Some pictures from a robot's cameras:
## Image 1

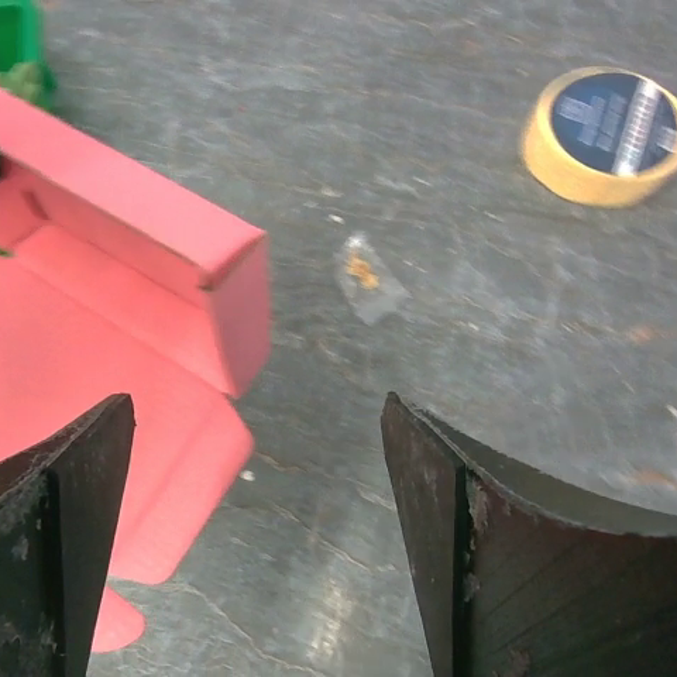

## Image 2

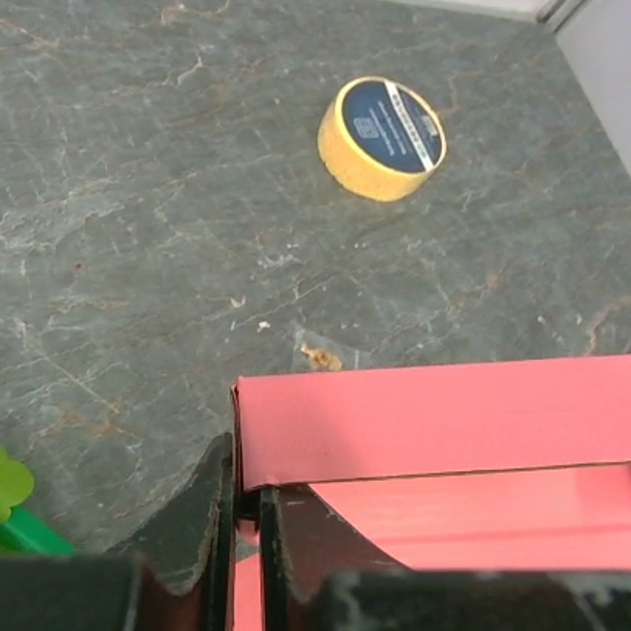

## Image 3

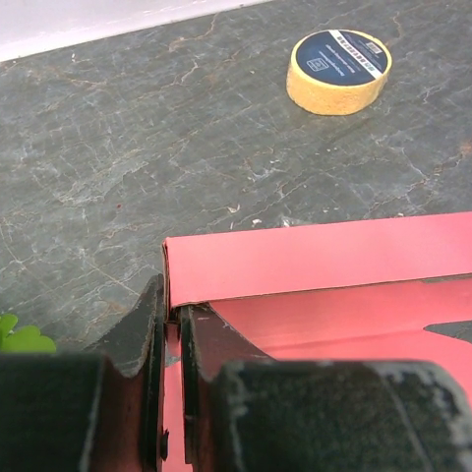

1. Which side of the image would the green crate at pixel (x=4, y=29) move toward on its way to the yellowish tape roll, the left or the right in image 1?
right
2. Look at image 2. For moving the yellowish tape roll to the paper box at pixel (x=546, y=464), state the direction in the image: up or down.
down
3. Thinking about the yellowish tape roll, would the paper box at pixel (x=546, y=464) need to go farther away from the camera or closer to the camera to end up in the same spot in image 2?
farther
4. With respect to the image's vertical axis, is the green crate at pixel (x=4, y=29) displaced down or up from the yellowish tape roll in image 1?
up
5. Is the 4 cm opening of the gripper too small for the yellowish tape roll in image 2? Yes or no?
Yes
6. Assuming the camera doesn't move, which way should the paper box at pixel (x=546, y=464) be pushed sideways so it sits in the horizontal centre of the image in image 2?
left
